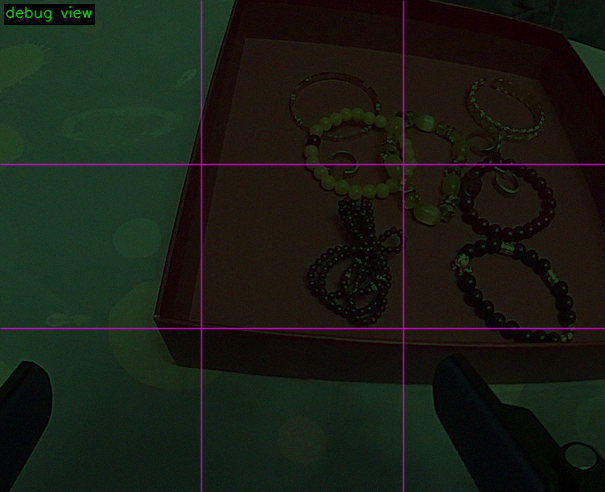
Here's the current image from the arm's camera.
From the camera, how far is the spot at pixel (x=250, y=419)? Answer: The camera is separated from the spot at pixel (x=250, y=419) by 177 millimetres.
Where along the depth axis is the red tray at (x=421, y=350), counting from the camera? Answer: The image puts the red tray at (x=421, y=350) at a depth of 151 millimetres.
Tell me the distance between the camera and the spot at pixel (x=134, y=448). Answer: The depth at the spot at pixel (x=134, y=448) is 164 millimetres.
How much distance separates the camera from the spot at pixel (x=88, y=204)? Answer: Along the camera's viewing axis, the spot at pixel (x=88, y=204) is 223 millimetres out.
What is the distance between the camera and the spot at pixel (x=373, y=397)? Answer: The spot at pixel (x=373, y=397) is at a depth of 187 millimetres.
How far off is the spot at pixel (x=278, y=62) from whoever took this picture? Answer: The camera is separated from the spot at pixel (x=278, y=62) by 298 millimetres.
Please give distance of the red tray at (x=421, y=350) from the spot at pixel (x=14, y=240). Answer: The Euclidean distance from the red tray at (x=421, y=350) to the spot at pixel (x=14, y=240) measures 197 millimetres.
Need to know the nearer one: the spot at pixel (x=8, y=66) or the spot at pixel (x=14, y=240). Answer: Weighing the spot at pixel (x=8, y=66) against the spot at pixel (x=14, y=240) for camera distance, the nearer is the spot at pixel (x=14, y=240).
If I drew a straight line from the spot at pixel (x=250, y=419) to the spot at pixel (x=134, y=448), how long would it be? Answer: Measured in 3D, the distance from the spot at pixel (x=250, y=419) to the spot at pixel (x=134, y=448) is 48 millimetres.
